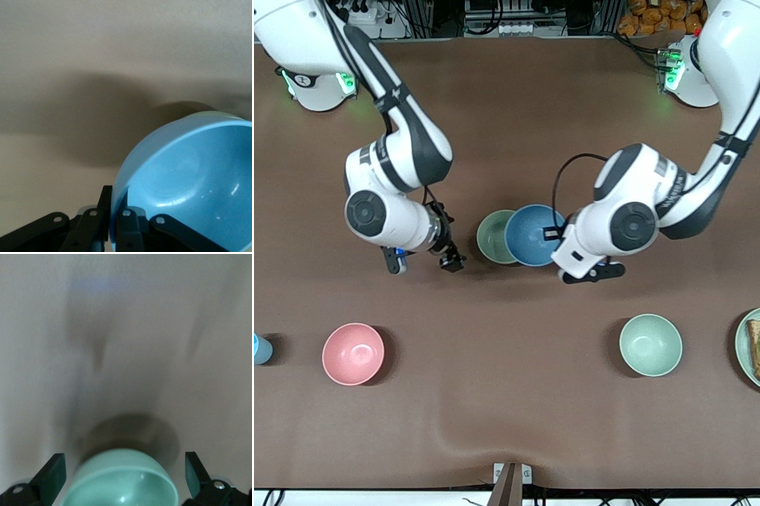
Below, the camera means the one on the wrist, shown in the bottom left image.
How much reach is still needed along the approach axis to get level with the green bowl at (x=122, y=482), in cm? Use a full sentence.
Depth-wise, along the approach, the green bowl at (x=122, y=482) lies in front of the fingers by 8.6 centimeters.
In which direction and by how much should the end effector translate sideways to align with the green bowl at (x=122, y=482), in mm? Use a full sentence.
Taken left-right from the claw, the green bowl at (x=122, y=482) is located 10 millimeters left.
